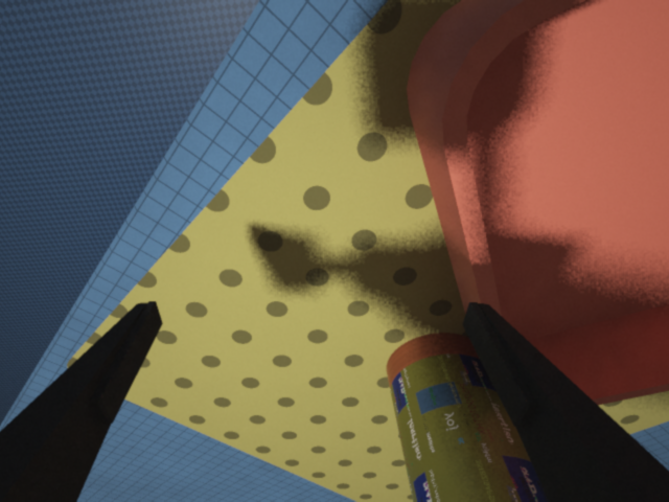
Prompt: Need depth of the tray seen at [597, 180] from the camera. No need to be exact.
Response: Approximately 15 centimeters.

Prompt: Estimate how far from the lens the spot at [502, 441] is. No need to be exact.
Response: Approximately 16 centimeters.

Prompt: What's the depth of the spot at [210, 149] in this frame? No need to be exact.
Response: Approximately 14 centimeters.

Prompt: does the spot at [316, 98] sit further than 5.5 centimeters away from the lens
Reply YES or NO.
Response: YES.

